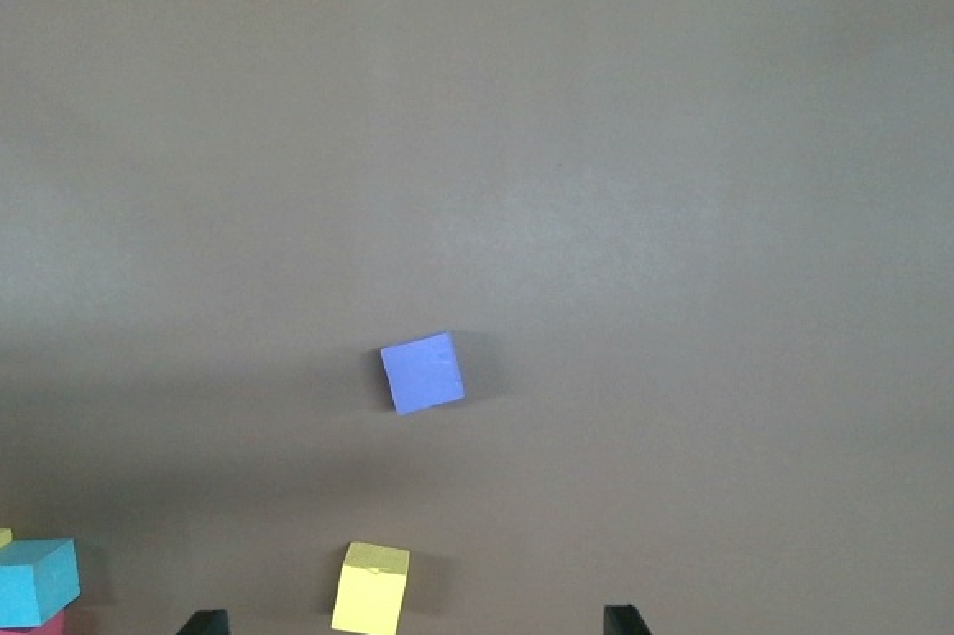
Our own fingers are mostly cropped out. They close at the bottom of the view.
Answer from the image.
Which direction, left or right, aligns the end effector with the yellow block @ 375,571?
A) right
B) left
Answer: B
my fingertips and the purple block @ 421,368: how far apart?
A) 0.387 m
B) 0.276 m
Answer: A
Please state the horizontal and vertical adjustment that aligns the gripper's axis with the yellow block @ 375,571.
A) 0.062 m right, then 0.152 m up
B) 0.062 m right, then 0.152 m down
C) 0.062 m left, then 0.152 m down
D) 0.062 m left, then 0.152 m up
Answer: C
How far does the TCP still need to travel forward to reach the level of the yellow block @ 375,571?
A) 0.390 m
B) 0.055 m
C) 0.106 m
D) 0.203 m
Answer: A
